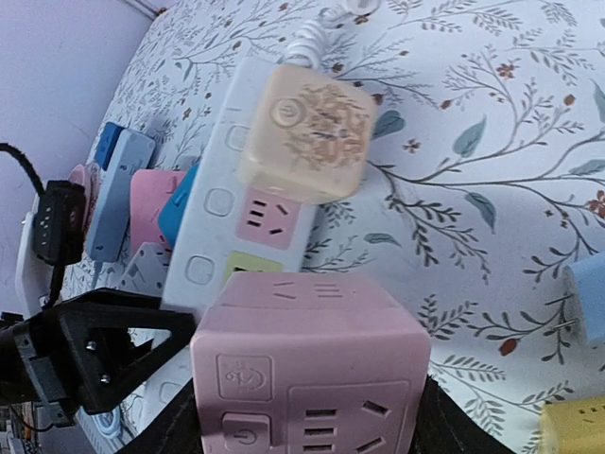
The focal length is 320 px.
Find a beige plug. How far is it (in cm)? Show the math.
Location: (309, 136)
Opposite edges: (254, 120), (366, 154)
Size in the image = √((366 - 254)² + (154 - 120)²) = 117 px
Actual size ≈ 5.4 cm
Depth = focal length · actual size / size in the image = 320 · 5.4 / 117 = 14.8 cm
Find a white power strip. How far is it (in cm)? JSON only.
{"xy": [238, 227], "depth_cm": 18.9}
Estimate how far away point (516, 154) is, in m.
0.16
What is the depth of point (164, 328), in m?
0.17
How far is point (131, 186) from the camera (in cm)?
29.3
